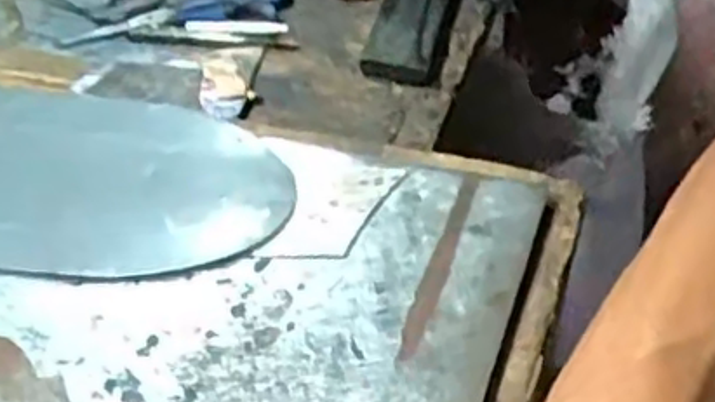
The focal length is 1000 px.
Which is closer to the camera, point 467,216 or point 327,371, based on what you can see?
point 327,371

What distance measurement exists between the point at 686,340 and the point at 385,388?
20.0cm

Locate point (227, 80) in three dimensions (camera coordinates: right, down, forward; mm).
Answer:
(-93, -86, 736)

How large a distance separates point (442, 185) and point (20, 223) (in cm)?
25.3

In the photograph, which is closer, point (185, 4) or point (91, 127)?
point (91, 127)

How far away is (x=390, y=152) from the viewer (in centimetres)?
64.3

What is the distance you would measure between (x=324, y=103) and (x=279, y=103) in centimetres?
3.2

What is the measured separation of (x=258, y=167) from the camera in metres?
0.633

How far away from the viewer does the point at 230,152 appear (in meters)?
0.642

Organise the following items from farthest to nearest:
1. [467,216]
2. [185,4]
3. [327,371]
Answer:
[185,4] → [467,216] → [327,371]

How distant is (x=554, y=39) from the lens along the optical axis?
1.170 meters

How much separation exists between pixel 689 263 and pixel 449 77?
41.5 cm

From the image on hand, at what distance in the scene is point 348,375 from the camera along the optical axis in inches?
20.47

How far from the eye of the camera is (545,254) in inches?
22.21

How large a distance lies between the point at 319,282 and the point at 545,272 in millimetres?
128

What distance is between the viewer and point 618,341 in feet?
1.162

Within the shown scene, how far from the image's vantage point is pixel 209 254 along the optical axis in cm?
58.6

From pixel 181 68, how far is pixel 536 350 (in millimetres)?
356

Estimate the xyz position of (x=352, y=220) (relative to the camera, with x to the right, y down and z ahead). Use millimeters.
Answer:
(-2, 12, 596)

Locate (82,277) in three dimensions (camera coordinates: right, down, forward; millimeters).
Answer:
(-155, 44, 577)

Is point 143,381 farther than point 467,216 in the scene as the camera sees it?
No

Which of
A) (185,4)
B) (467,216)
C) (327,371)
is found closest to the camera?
(327,371)

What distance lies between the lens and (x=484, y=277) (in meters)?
0.552
